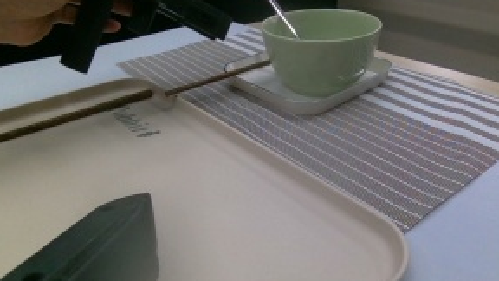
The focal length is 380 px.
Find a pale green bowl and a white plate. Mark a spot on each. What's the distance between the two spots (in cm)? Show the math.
Pale green bowl: at (319, 63), depth: about 34.3 cm
White plate: at (279, 94), depth: about 38.7 cm
Difference across the image: about 4.3 cm
Depth difference = 38.7 - 34.3 = 4.4 cm
Total distance = sqrt(difference across the image^2 + depth difference^2) = sqrt(4.3^2 + 4.4^2) = 6.2 cm
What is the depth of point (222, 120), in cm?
35.4
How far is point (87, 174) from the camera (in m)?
0.29
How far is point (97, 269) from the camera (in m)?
0.06
